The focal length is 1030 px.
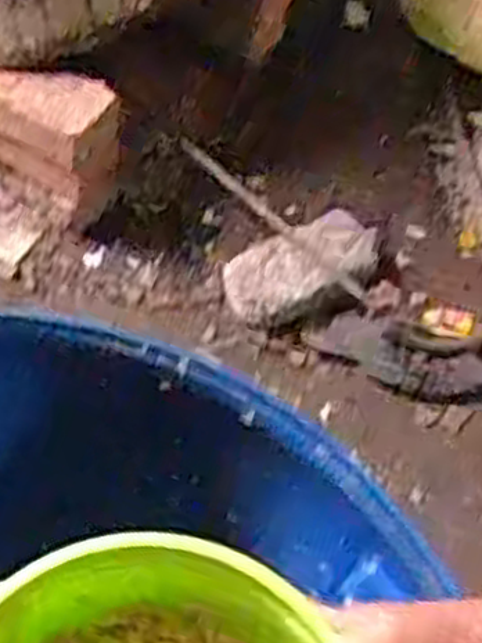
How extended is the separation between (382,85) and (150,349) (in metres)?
1.162

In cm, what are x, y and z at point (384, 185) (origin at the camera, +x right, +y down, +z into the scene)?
(22.4, -21.7, 164.9)

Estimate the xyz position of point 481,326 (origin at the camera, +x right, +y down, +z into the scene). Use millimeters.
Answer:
(323, 4, 1448)

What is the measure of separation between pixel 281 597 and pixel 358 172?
4.020ft

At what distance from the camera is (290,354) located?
56.90 inches

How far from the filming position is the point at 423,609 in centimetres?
46.5

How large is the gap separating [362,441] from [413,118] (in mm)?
649

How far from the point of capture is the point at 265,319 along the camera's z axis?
57.39 inches

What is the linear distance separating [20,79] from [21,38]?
0.221 feet

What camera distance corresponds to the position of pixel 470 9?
5.517ft

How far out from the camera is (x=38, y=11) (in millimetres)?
1334

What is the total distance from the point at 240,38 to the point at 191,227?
1.200 feet

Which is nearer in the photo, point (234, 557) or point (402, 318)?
point (234, 557)

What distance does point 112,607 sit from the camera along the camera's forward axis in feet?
1.776

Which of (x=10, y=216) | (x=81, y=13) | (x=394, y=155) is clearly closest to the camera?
(x=81, y=13)

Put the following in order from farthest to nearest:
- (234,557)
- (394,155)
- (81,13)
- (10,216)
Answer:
(394,155) → (10,216) → (81,13) → (234,557)

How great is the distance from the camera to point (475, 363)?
56.25 inches

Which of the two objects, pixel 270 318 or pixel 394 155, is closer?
pixel 270 318

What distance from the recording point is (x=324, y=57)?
175.6 centimetres

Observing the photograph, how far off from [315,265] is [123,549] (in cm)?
99.3

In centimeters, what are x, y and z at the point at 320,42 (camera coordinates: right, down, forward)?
(13.4, -47.3, 174.4)

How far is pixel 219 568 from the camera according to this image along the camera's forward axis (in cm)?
49.3

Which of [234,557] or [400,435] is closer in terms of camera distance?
[234,557]
